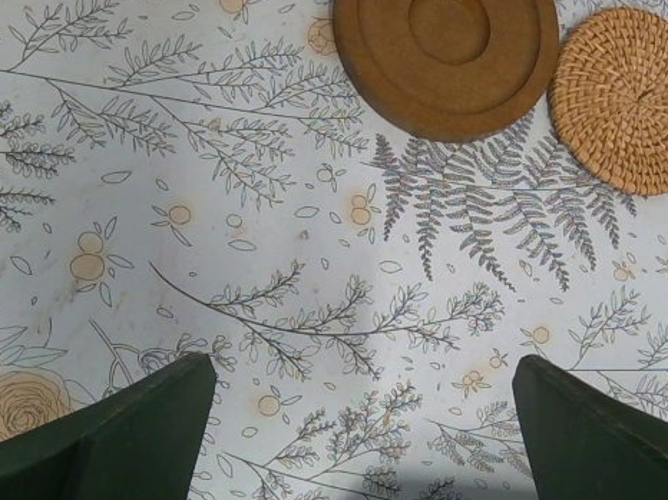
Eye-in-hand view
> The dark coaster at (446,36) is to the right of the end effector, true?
yep
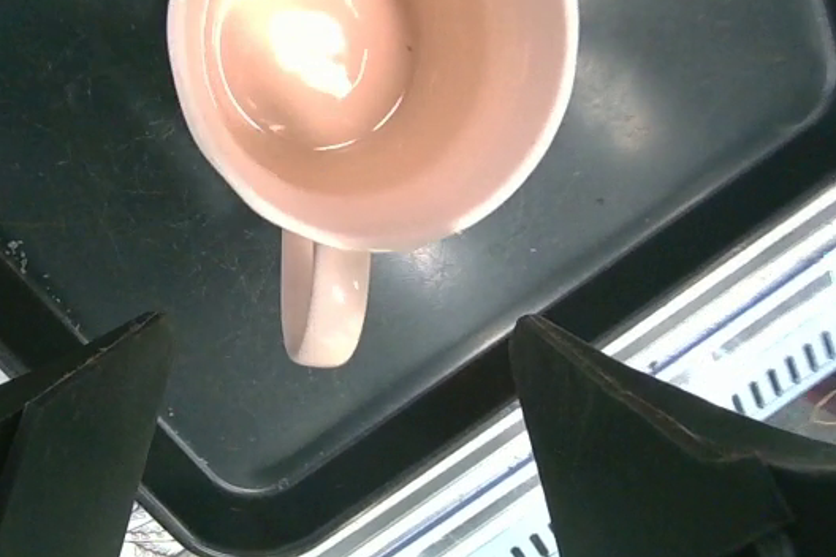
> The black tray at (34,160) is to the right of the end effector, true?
nope
